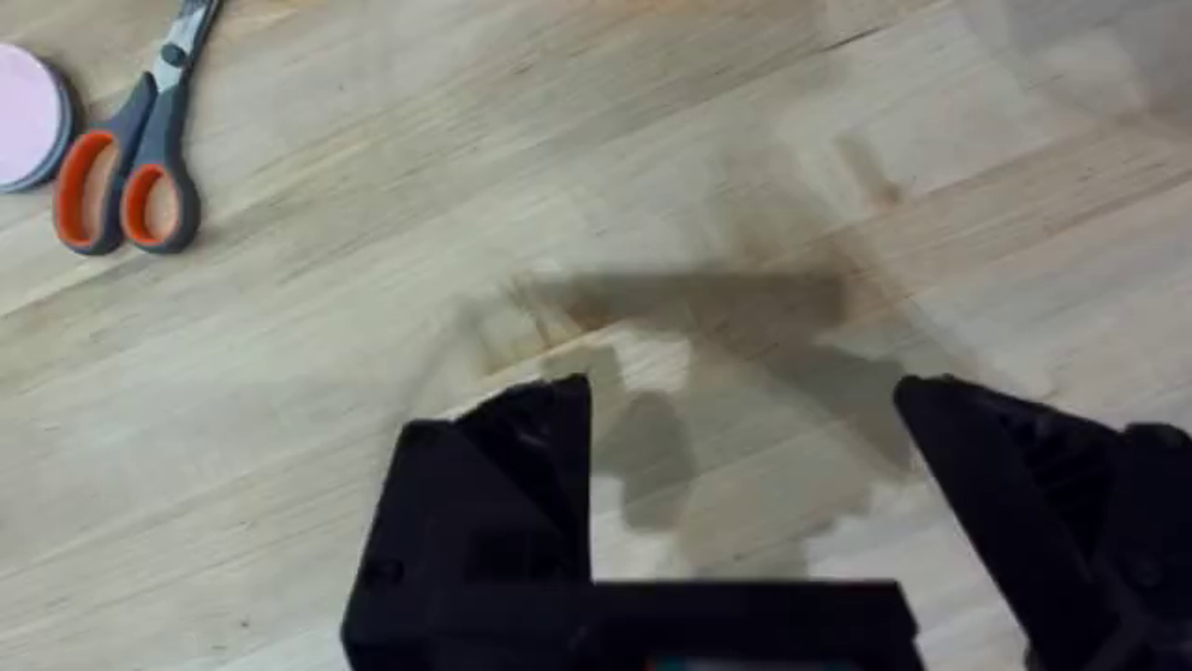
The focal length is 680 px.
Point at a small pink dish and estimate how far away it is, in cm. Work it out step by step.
Position in the image: (28, 114)
Edge pixels: (37, 58), (37, 185)
Apparent size = 185 - 58 = 127 px
Real size: about 6.8 cm
Distance = focal length * real size / apparent size = 680 * 6.8 / 127 = 36.4 cm
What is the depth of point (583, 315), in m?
0.364
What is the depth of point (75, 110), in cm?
38.1
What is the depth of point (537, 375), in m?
0.365
